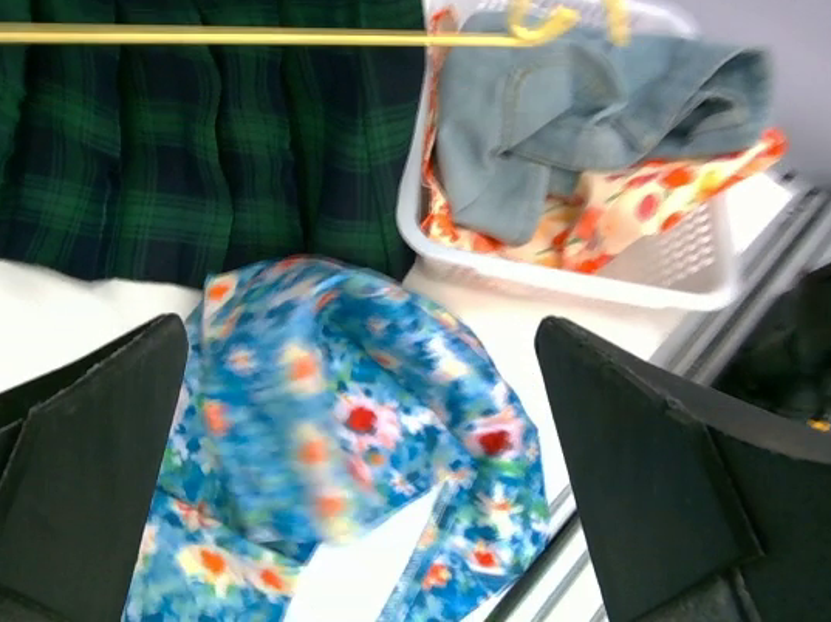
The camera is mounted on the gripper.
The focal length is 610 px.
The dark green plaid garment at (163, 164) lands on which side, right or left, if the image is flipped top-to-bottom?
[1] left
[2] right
1
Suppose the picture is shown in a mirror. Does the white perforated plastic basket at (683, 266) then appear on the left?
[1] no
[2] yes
2
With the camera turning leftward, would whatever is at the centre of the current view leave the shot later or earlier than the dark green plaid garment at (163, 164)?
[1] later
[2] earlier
2
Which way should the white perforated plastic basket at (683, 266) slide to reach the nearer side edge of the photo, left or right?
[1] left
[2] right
2
